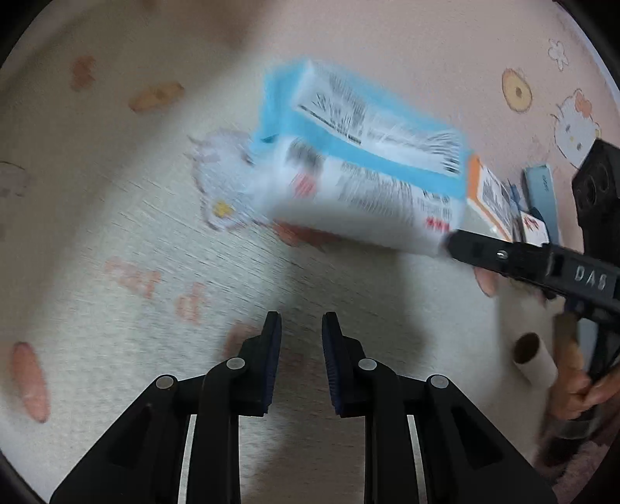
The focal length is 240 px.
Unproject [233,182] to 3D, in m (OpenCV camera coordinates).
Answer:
(-0.051, -0.051, 0.152)

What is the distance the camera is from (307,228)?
156 millimetres

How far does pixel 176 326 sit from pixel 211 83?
23.8 centimetres

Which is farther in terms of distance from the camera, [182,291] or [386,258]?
[386,258]

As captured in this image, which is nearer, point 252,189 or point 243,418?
point 243,418

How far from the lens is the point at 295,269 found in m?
0.143

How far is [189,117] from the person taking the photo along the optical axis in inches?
6.51

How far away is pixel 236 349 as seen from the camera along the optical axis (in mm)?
116

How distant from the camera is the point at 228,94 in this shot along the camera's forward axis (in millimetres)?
187

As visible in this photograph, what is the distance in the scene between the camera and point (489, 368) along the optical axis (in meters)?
0.154

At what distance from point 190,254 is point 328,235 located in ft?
0.291

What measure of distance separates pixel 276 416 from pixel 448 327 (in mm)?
140

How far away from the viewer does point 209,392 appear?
6.2 centimetres

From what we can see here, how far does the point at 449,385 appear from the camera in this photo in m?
0.067

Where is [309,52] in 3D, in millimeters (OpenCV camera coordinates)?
(2, -251, 212)

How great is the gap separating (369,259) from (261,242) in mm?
73

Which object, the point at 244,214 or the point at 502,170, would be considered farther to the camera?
the point at 502,170
